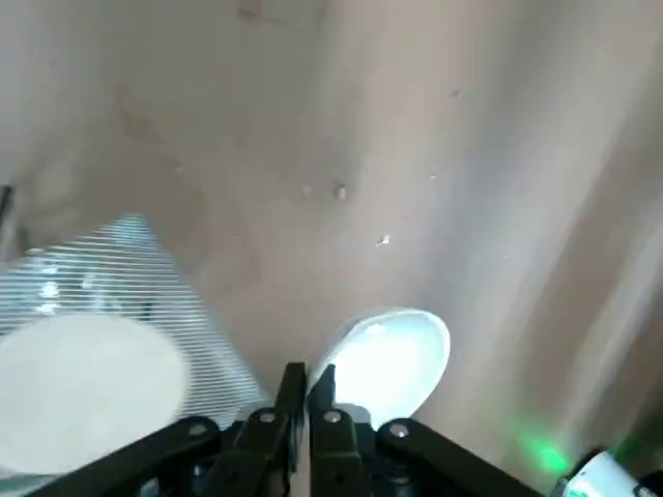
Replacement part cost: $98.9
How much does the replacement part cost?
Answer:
$98.9
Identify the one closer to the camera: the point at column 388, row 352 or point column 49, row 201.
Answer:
The point at column 388, row 352.
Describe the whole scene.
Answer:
A black gripper with visible screws reaches in from the bottom of the view over a brownish, scuffed surface with small bits of debris on it. On the left, a pale round object lies over a shiny, ridged sheet, and a bright white oval object sits near the gripper's tips. A green glow shows at the lower right.
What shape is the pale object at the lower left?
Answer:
Round
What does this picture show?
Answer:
It shows a black gripper above a stained, brownish surface with a couple of white rounded objects and a ridged, shiny sheet.
